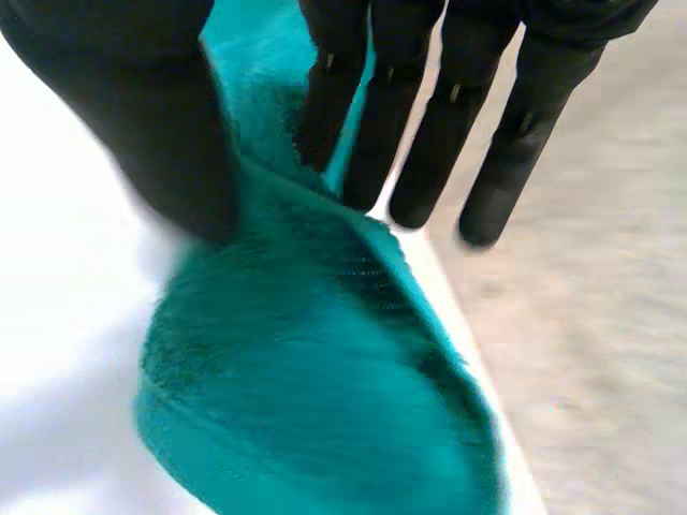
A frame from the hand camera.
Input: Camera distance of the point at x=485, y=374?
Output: 68.6 cm
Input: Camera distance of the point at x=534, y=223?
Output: 65.8 cm
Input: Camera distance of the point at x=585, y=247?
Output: 61.6 cm
